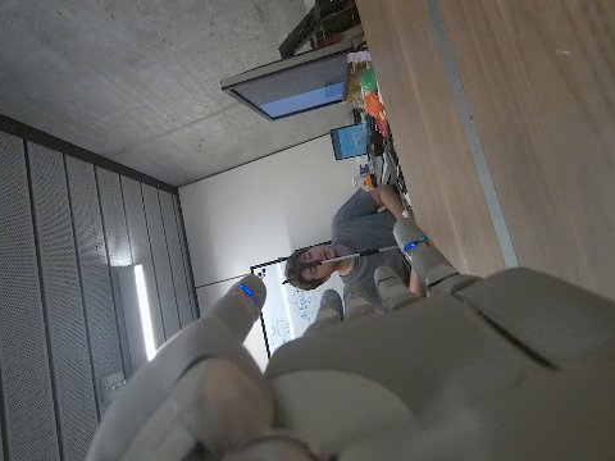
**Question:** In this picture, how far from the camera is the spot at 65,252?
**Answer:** About 139.5 cm from the camera.

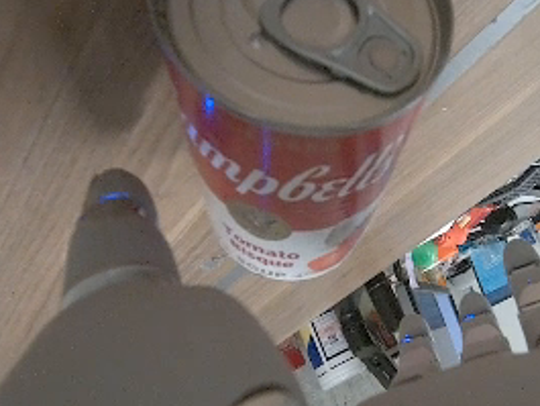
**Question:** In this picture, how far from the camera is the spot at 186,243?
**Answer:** About 27.1 cm from the camera.

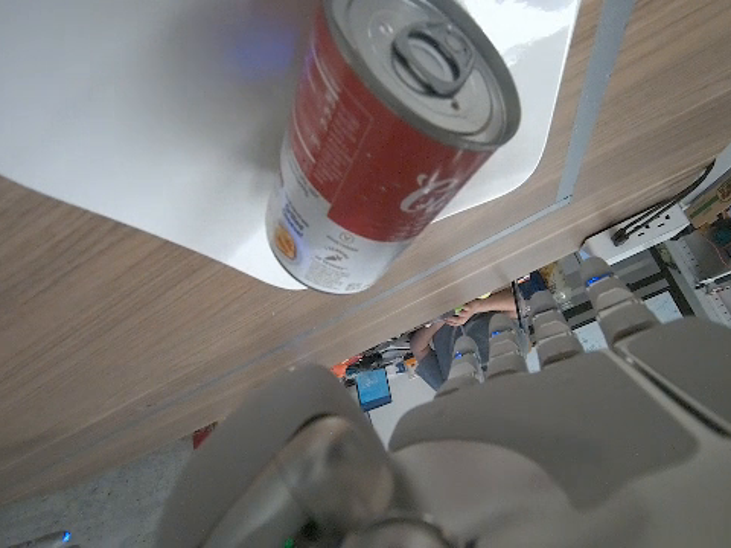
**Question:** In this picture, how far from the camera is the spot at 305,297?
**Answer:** About 36.3 cm from the camera.

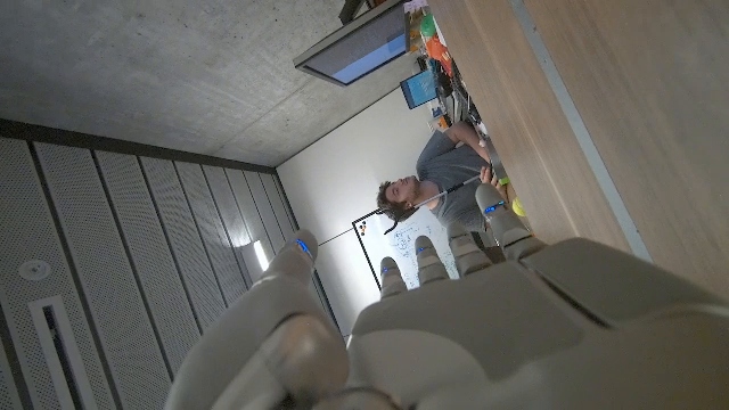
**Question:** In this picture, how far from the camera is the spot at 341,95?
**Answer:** About 200.4 cm from the camera.

